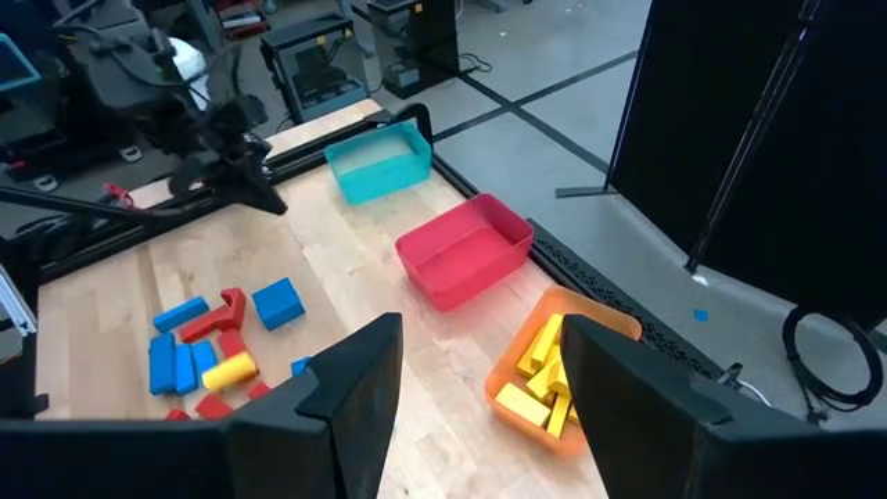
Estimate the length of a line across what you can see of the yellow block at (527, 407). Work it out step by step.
True size ≈ 6.1 cm
Opposite edges: (500, 389), (545, 419)
Apparent size = √((545 − 500)² + (419 − 389)²) = 54 px
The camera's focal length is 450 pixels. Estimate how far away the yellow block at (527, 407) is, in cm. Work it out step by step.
Distance = focal length × true size / apparent size = 450 × 6.1 / 54 = 50.8 cm
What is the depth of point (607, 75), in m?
2.732
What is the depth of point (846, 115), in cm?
110.6
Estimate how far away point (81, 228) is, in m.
0.829
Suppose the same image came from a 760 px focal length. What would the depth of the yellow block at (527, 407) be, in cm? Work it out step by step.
Distance = focal length × true size / apparent size = 760 × 6.1 / 54 = 85.9 cm
